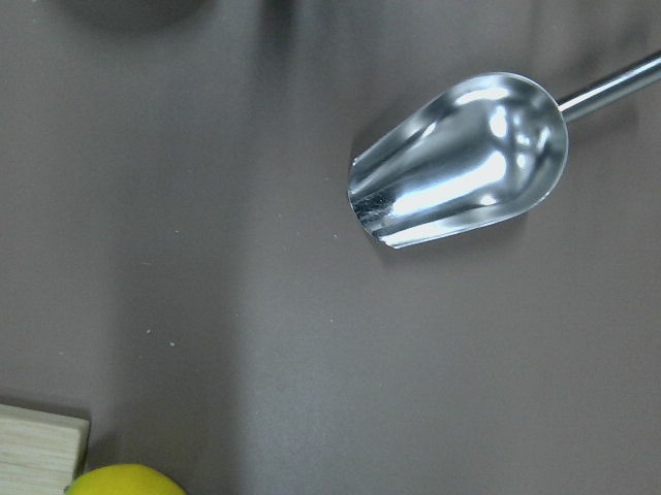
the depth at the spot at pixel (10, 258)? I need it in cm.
33.7 centimetres
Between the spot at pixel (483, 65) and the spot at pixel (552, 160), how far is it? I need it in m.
0.088 metres
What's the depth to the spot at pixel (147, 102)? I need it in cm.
33.6 centimetres
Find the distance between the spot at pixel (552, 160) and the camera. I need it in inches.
12.4 inches
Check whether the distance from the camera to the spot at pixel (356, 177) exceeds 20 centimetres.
yes
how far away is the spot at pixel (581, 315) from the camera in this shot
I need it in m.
0.362 metres
